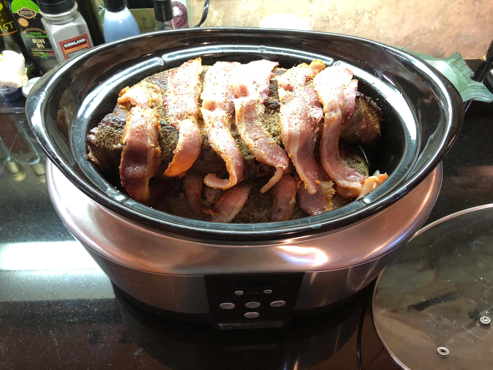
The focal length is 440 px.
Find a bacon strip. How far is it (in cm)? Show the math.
Position in the image: (300, 120)
Endpoints: (297, 65), (308, 193)
Span in pixels = √((308 − 297)² + (193 − 65)²) = 128 px
Actual span ≈ 12.4 cm
Depth = focal length × actual span ÷ span in pixels = 440 × 12.4 ÷ 128 = 42.6 cm
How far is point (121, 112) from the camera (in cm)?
42.7
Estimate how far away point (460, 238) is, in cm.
52.4
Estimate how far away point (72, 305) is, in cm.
46.5
